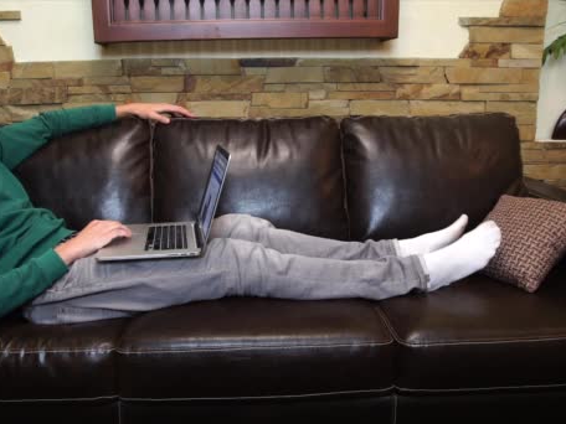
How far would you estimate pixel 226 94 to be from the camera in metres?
2.27

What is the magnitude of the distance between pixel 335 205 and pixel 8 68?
4.89 feet

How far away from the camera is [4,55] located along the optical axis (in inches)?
85.1

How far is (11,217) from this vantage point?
137cm

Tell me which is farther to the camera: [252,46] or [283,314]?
[252,46]

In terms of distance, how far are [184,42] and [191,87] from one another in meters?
0.19

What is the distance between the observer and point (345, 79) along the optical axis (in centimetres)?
231

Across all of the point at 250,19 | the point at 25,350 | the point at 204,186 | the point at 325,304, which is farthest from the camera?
the point at 250,19

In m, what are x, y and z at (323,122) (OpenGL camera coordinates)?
(0.14, 0.31, -1.84)

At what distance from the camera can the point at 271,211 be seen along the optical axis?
1708 millimetres

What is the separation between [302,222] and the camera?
1.73 m

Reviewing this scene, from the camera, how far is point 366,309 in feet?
4.38

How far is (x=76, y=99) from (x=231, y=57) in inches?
26.8

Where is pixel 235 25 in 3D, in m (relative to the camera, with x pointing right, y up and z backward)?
(-0.18, 0.72, -2.07)

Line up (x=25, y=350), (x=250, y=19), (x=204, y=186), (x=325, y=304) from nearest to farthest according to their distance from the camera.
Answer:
(x=25, y=350) → (x=325, y=304) → (x=204, y=186) → (x=250, y=19)

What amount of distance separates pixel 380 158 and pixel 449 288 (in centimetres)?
51

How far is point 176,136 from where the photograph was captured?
1756 millimetres

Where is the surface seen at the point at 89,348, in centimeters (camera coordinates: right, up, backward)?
(-42, -30, -116)

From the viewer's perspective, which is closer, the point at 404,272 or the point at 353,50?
the point at 404,272

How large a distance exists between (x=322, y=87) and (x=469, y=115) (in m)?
0.66

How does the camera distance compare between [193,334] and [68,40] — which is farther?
[68,40]

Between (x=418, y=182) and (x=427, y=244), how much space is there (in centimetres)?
27

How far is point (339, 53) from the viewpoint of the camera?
2.31 m
